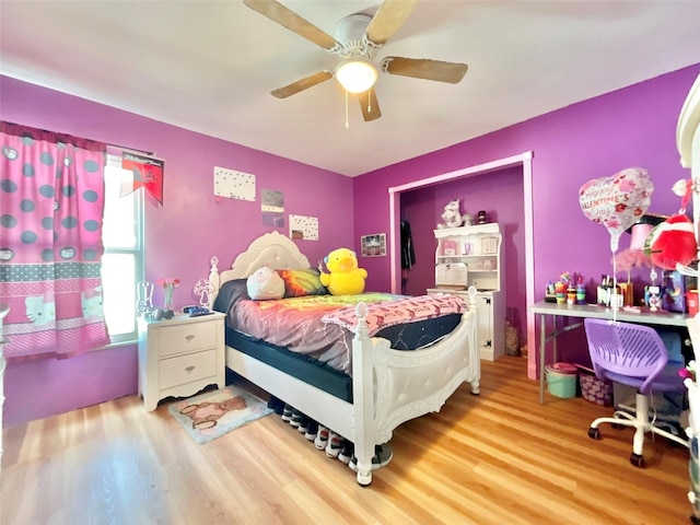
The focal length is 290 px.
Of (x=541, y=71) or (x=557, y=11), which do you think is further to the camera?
(x=541, y=71)

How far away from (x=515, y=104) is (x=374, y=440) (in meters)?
2.76

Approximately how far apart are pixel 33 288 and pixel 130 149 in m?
1.27

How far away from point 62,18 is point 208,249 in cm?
182

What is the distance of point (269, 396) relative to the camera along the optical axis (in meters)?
2.44

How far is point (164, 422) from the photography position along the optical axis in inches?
80.9

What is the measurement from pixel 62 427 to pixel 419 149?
3.96 meters

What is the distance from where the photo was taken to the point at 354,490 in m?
1.43

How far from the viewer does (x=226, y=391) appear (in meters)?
2.54

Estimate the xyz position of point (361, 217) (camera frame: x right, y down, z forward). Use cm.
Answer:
(17, -67, 433)

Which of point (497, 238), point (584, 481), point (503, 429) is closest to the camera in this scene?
point (584, 481)

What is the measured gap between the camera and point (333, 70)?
74.0 inches

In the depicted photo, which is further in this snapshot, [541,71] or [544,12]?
[541,71]

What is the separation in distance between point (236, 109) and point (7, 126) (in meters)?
1.47

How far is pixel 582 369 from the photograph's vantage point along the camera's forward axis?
2.44 m

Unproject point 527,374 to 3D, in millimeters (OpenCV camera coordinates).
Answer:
(1678, 1058, 2779)

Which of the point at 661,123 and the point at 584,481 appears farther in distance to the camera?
the point at 661,123

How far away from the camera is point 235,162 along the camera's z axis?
3168mm

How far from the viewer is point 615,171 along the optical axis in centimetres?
234

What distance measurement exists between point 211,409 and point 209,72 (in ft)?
7.94

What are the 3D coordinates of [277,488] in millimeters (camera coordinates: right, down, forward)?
(-360, 1118, 1457)

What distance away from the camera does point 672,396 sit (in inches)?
76.9

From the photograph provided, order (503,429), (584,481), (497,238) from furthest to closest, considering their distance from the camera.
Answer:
(497,238)
(503,429)
(584,481)
